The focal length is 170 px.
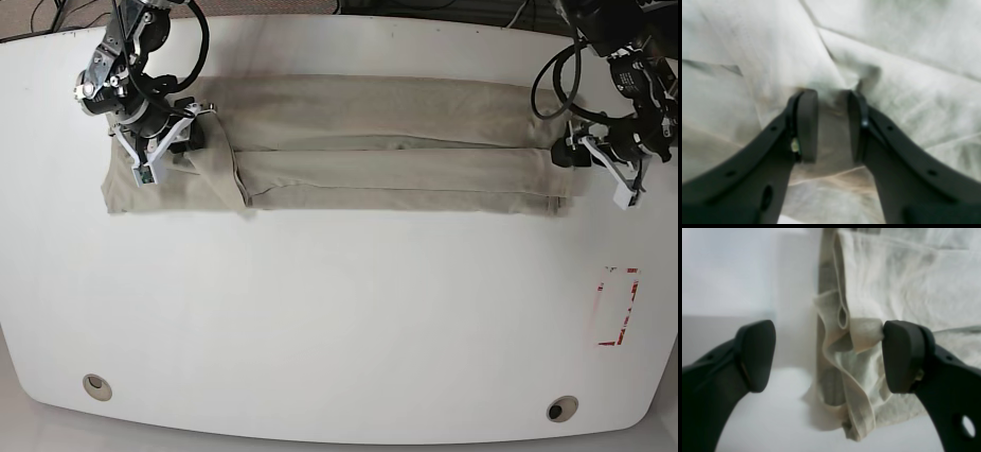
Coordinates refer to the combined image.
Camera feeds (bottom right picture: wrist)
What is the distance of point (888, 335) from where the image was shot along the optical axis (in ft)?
0.30

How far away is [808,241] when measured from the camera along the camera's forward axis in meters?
0.12

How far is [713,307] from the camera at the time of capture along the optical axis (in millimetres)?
113

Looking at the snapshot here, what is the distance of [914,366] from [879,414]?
96 mm

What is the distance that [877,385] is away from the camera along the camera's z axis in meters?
0.14

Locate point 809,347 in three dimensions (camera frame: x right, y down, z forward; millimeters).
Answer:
(-17, 6, 131)

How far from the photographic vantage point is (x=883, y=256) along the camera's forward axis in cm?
10.6

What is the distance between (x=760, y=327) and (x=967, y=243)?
181mm

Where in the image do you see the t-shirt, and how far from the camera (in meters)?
(926, 284), 0.122 meters

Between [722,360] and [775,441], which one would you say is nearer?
[722,360]

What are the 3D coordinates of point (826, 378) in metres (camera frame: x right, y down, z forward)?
(-0.004, 0.031, 0.137)

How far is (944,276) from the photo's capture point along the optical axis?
12.9cm

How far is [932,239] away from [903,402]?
140 millimetres

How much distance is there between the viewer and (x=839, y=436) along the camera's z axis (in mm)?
153

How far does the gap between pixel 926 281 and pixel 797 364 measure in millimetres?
114

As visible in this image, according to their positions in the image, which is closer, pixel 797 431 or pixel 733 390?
pixel 733 390

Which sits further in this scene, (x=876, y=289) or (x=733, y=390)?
(x=876, y=289)

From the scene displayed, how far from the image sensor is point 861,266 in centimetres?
9.9
